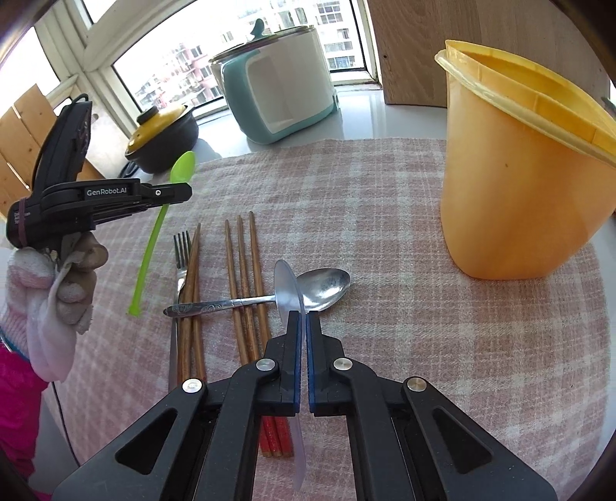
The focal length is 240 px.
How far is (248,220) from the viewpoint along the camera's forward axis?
23.5cm

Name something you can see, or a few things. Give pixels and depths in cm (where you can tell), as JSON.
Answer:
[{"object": "fork", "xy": [181, 251], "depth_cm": 23.1}, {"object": "metal spoon", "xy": [323, 285], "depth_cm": 16.3}, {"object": "clear plastic spoon", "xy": [287, 293]}, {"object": "orange cup", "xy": [516, 185]}]

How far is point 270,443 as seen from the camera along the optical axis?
0.396 feet

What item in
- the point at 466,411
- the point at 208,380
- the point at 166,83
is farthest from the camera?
the point at 166,83

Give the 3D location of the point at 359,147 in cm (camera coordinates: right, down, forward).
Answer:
(6.6, -12.9, 25.2)

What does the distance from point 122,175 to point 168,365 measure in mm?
576

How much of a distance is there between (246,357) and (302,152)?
0.233 m

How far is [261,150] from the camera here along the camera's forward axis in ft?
1.001

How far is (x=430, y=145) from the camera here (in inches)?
8.95

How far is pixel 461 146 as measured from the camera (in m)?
0.097

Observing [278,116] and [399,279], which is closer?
[399,279]

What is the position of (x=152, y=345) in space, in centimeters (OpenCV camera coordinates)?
(-14.9, 8.8, 18.7)

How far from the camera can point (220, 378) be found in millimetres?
157

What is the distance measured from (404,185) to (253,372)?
0.206 metres

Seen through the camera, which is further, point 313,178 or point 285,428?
point 313,178

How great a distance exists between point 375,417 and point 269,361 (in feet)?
0.142

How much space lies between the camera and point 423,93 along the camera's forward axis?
0.884 ft

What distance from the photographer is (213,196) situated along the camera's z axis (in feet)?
0.904
